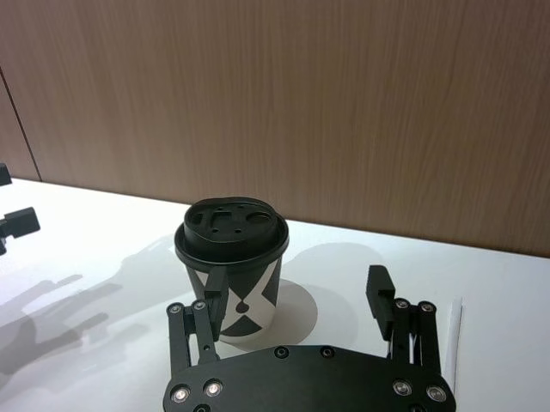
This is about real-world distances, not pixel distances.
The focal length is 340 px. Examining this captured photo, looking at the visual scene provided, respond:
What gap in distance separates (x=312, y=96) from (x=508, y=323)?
28.3 cm

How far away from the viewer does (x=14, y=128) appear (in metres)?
0.537

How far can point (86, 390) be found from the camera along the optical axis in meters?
0.251

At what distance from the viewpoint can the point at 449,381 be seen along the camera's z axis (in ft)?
0.823

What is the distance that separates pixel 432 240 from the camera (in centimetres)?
40.0

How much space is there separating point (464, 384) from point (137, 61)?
18.16 inches

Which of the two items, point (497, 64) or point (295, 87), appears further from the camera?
point (295, 87)

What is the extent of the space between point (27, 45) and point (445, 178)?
549 millimetres

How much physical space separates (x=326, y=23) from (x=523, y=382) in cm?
34.3

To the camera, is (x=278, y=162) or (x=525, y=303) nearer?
(x=525, y=303)

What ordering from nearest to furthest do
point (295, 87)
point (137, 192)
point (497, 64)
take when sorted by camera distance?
point (497, 64), point (295, 87), point (137, 192)

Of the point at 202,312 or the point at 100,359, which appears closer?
the point at 202,312

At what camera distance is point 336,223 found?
42.9 centimetres

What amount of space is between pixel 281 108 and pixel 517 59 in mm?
221

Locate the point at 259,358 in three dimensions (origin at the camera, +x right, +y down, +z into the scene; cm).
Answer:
(-0.5, 5.3, 11.6)

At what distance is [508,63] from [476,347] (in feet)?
0.806

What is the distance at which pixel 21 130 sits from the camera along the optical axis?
0.534 m

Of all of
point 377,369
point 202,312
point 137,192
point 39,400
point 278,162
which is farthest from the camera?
point 137,192

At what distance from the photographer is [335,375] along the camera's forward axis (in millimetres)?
109

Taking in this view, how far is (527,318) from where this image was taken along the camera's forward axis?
302 mm

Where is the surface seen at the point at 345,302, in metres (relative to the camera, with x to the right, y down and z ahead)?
(0.069, 0.092, 0.322)

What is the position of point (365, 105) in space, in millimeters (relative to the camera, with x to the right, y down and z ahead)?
(94, -104, 345)

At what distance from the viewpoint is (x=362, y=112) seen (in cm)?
35.0
